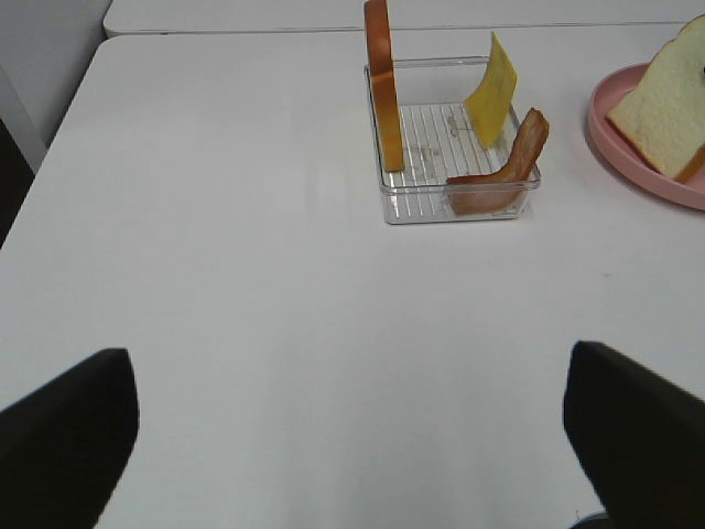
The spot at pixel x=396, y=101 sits 46.6 centimetres from the camera.
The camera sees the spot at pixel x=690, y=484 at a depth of 8.2 centimetres.
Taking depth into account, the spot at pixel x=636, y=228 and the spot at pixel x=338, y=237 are 26.0 centimetres apart.
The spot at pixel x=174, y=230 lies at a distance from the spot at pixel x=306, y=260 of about 12.2 centimetres.
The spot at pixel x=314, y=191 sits 51.1 centimetres from the camera.
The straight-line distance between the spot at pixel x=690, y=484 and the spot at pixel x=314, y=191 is 44.5 centimetres.
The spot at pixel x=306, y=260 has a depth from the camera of 45.6 centimetres.
